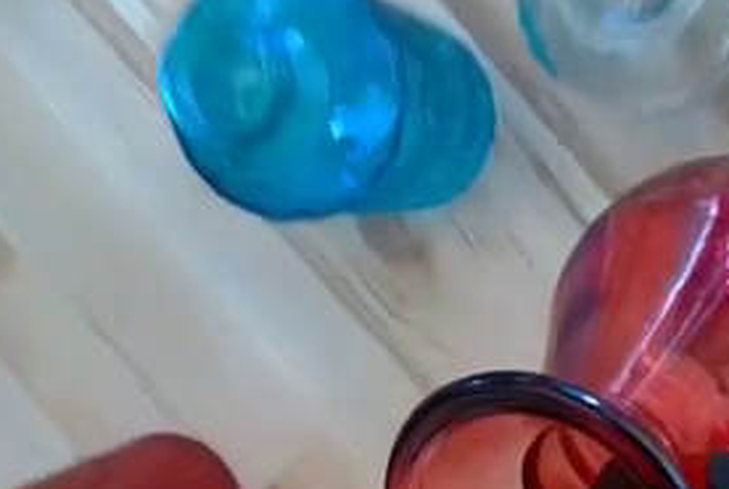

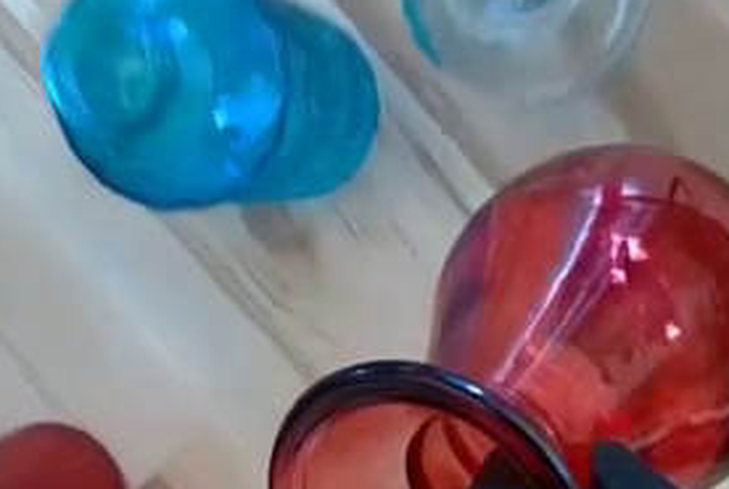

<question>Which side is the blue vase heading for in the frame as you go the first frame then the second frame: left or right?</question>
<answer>left</answer>
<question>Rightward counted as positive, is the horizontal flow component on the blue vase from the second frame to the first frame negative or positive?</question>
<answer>positive</answer>
